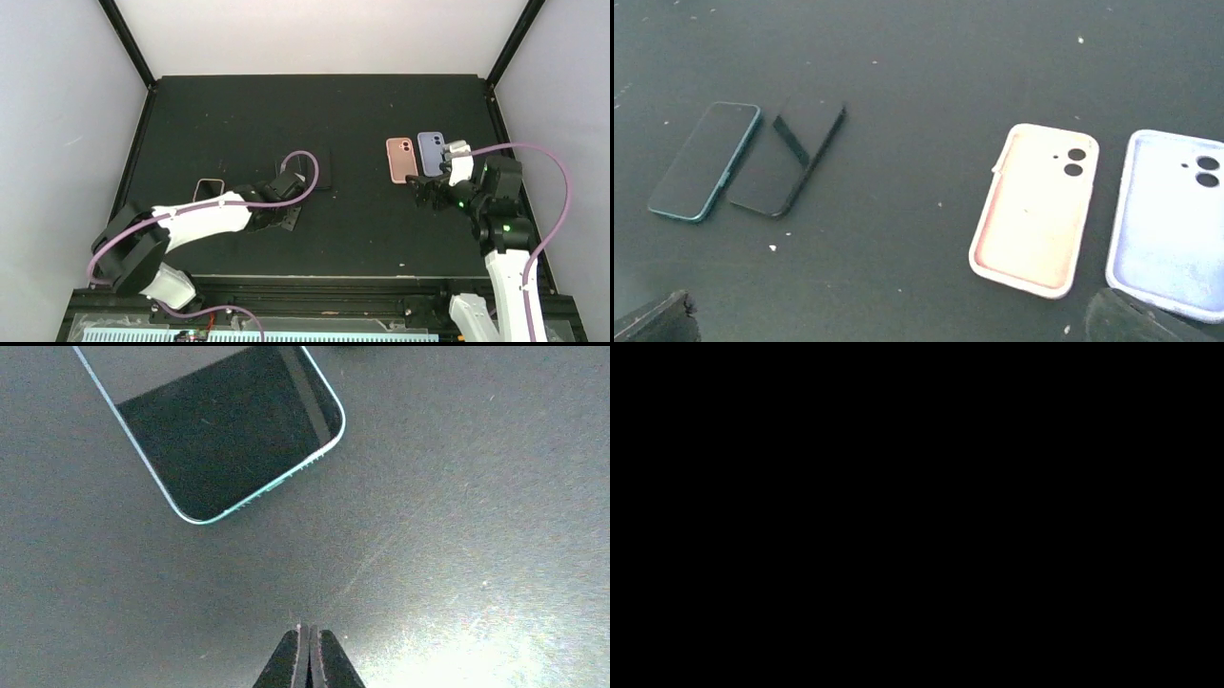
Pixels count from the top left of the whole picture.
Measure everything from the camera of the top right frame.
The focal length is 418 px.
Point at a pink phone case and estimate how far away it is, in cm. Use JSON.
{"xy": [1035, 209], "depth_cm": 34.3}
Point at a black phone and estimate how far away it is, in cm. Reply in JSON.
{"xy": [789, 158], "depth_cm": 42.0}
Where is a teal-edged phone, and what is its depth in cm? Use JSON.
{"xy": [703, 159], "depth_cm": 44.4}
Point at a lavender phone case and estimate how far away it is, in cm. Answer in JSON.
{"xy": [1171, 220], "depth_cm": 31.5}
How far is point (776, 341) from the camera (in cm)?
32.5
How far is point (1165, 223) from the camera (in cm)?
31.4
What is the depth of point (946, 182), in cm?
37.6
